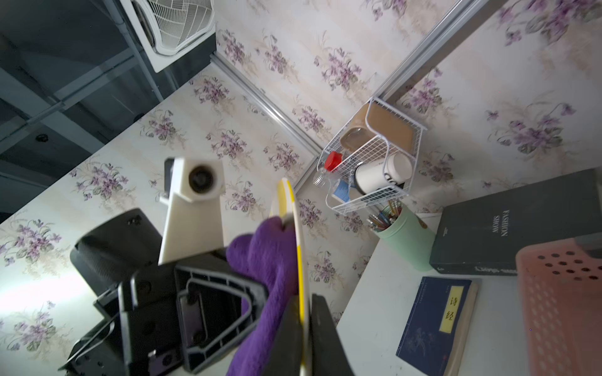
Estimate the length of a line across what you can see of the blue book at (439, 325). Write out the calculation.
Actual span ≈ 12.6 cm
Endpoints: (408, 318), (467, 332)
Span in pixels = √((467 - 408)² + (332 - 318)²) = 61 px
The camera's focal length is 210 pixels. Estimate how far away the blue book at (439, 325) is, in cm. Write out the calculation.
Distance from the camera = focal length × actual span / span in pixels = 210 × 12.6 / 61 = 43.4 cm
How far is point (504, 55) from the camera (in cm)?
36.3
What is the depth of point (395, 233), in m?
0.539
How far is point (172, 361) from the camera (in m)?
0.139
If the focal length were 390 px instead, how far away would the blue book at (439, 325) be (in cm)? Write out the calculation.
Distance from the camera = focal length × actual span / span in pixels = 390 × 12.6 / 61 = 80.6 cm
